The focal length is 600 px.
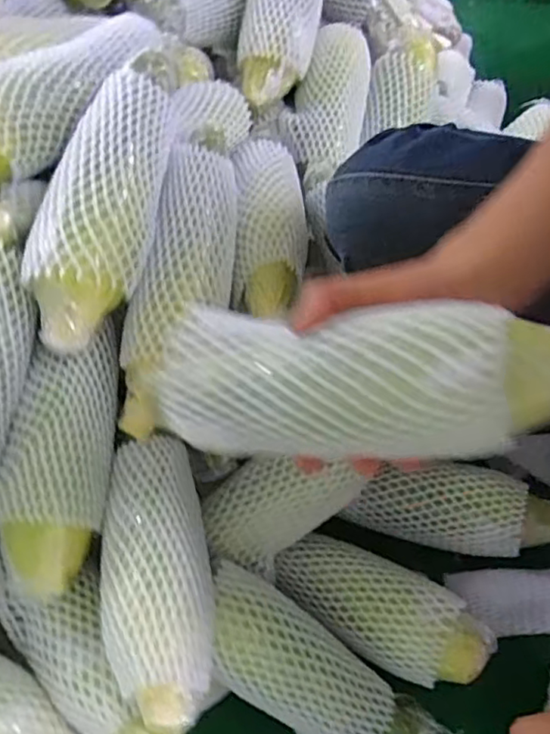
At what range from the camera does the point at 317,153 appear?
2.006 ft

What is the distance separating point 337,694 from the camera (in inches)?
16.15

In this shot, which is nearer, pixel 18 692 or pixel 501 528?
pixel 18 692

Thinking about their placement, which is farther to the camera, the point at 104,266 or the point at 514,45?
the point at 514,45

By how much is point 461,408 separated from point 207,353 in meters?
0.132

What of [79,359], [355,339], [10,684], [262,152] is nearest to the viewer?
[355,339]

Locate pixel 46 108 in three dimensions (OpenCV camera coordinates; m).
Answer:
(-0.171, -0.193, 0.473)

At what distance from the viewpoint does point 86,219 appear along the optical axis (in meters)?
0.429

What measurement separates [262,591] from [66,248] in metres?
0.274

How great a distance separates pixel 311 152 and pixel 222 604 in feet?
1.424

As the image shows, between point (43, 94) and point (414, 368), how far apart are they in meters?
0.368

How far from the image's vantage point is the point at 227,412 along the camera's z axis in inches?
12.36

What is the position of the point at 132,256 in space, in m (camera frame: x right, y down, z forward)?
(-0.101, -0.078, 0.441)

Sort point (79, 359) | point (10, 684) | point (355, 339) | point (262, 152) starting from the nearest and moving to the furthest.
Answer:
point (355, 339) < point (10, 684) < point (79, 359) < point (262, 152)

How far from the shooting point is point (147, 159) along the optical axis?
0.456 meters

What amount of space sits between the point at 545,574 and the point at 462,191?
1.085ft

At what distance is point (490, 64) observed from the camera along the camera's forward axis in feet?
3.663

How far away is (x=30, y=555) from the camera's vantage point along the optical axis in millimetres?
404

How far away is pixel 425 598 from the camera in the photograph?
17.68 inches

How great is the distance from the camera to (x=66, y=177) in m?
0.433

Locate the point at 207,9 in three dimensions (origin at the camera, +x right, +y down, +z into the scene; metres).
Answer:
(-0.067, -0.363, 0.640)

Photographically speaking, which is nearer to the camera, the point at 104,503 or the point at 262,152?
the point at 104,503

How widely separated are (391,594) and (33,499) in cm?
26.9
